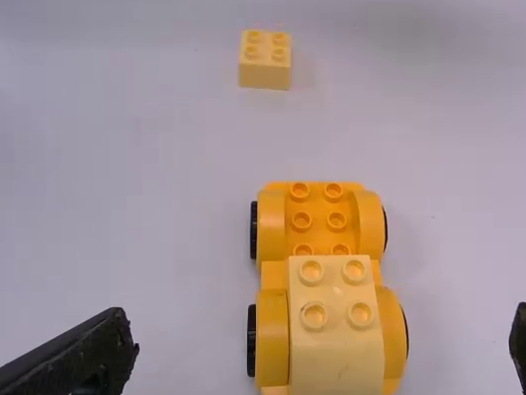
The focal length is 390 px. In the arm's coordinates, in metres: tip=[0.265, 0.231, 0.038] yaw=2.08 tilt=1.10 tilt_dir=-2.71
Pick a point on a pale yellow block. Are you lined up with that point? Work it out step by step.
Pale yellow block: at (336, 340)
Where the gripper would land if it went straight down: (303, 367)
Offset right in the picture ≈ 0.012 m
Offset up in the picture ≈ 0.008 m
Picture right, in the arm's axes = (cos(yaw), sin(yaw)) = (cos(2.08), sin(2.08)) = (-0.487, 0.873)
Picture up, in the arm's axes = (-sin(yaw), cos(yaw)) = (-0.873, -0.487)
Move = offset right × picture right + offset up × picture up = 0.012 × (-0.487, 0.873) + 0.008 × (-0.873, -0.487) = (-0.013, 0.007) m
New position = tip + move = (0.265, 0.231) + (-0.013, 0.007) = (0.252, 0.238) m
Distance to move = √((-0.013)² + 0.007²) = 0.015 m
Lined up (within 0.02 m)? 0.015 < 0.02, so yes
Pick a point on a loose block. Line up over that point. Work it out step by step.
Loose block: at (264, 61)
Where the gripper would land if it went straight down: (303, 367)
Offset right in the picture ≈ -0.026 m
Offset up in the picture ≈ 0.177 m
Picture right, in the arm's axes = (cos(yaw), sin(yaw)) = (cos(2.08), sin(2.08)) = (-0.487, 0.873)
Picture up, in the arm's axes = (-sin(yaw), cos(yaw)) = (-0.873, -0.487)
Move = offset right × picture right + offset up × picture up = -0.026 × (-0.487, 0.873) + 0.177 × (-0.873, -0.487) = (-0.142, -0.109) m
New position = tip + move = (0.265, 0.231) + (-0.142, -0.109) = (0.123, 0.122) m
Distance to move = √((-0.142)² + (-0.109)²) = 0.179 m
Lined up already (within 0.02 m)? 0.179 ≥ 0.02, so no
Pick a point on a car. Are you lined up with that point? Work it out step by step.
Car: at (319, 220)
Where the gripper would land if it went straight down: (303, 367)
Offset right in the picture ≈ 0.008 m
Offset up in the picture ≈ 0.065 m
Picture right, in the arm's axes = (cos(yaw), sin(yaw)) = (cos(2.08), sin(2.08)) = (-0.487, 0.873)
Picture up, in the arm's axes = (-sin(yaw), cos(yaw)) = (-0.873, -0.487)
Move = offset right × picture right + offset up × picture up = 0.008 × (-0.487, 0.873) + 0.065 × (-0.873, -0.487) = (-0.061, -0.025) m
New position = tip + move = (0.265, 0.231) + (-0.061, -0.025) = (0.204, 0.206) m
Distance to move = √((-0.061)² + (-0.025)²) = 0.066 m
Lined up (within 0.02 m)? 0.066 ≥ 0.02, so no
